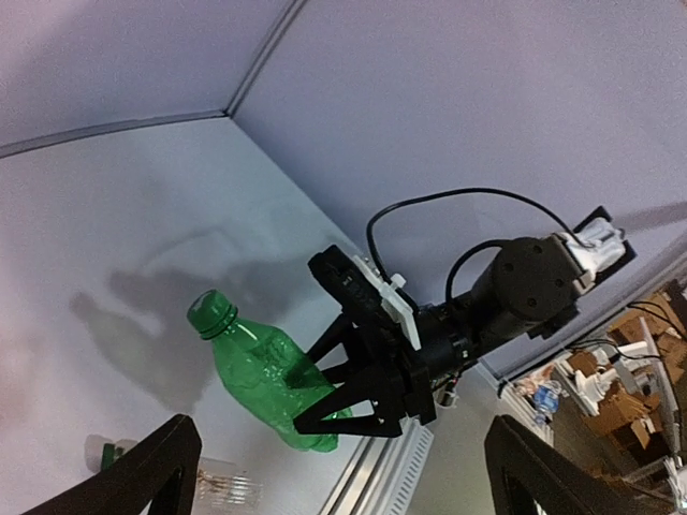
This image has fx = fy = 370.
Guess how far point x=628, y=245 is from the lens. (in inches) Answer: 15.5 in.
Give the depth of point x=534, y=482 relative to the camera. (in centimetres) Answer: 6.8 cm.
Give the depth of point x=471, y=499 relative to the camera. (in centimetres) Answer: 55.1 cm.
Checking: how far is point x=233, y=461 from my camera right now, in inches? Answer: 14.9 in.
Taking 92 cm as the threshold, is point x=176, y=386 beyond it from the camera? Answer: No.
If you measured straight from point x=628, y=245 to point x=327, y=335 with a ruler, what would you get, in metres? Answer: 0.423 m.
